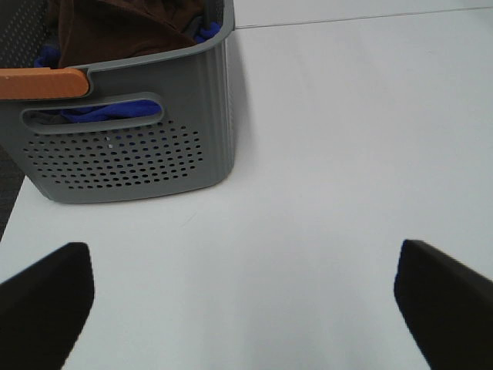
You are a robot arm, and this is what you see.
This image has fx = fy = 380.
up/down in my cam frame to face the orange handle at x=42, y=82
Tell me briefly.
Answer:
Up in the wrist-cam view.
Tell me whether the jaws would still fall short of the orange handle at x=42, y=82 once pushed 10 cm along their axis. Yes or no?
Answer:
yes
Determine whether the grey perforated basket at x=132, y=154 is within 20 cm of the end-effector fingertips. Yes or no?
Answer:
no
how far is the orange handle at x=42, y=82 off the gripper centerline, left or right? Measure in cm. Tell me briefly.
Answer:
Roughly 15.4 cm left for the orange handle at x=42, y=82.
